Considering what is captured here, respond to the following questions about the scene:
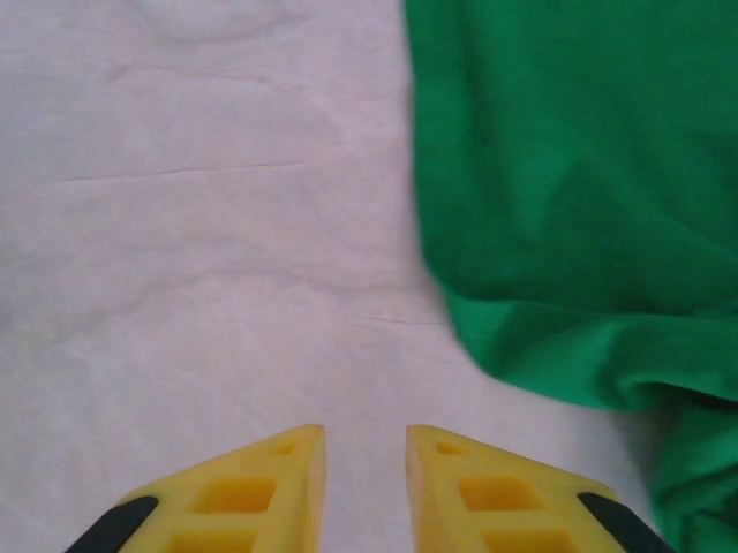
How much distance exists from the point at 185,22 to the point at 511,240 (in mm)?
169

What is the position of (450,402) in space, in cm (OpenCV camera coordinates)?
(3.3, 4.7, 17.0)

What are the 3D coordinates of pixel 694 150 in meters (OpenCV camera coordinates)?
(0.134, -0.051, 0.180)

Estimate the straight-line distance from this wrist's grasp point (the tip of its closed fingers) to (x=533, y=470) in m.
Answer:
0.035

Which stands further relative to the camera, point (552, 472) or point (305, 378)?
point (305, 378)

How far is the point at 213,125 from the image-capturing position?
0.620 feet

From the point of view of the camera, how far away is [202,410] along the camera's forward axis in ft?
0.558

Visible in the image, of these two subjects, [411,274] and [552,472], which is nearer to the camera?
[552,472]

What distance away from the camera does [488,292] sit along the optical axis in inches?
6.85

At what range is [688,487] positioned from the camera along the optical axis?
142 mm

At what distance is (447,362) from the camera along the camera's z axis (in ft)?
0.567

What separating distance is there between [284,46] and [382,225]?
0.297ft

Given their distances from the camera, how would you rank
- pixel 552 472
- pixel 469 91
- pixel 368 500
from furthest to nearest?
pixel 469 91
pixel 368 500
pixel 552 472

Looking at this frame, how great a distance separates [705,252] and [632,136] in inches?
2.13

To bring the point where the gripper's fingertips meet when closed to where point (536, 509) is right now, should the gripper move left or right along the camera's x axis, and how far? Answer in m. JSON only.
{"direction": "right", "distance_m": 0.023}

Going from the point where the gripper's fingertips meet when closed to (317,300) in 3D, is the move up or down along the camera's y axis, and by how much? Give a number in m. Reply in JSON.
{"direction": "up", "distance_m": 0.027}

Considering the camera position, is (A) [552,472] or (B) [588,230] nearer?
(A) [552,472]

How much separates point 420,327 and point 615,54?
14.5 cm

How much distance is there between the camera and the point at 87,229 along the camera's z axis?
182mm

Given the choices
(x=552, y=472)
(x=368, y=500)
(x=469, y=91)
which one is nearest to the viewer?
(x=552, y=472)

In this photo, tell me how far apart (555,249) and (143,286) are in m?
0.162

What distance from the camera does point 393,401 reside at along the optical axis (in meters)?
0.170

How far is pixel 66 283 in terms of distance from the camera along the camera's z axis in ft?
0.584

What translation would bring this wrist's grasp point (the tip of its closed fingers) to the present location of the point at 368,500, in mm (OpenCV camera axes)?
(1, 46, 72)

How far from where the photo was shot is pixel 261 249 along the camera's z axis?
0.591ft

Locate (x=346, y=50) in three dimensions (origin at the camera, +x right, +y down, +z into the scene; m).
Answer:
(-0.007, -0.099, 0.194)

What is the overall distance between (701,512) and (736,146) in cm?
13.9
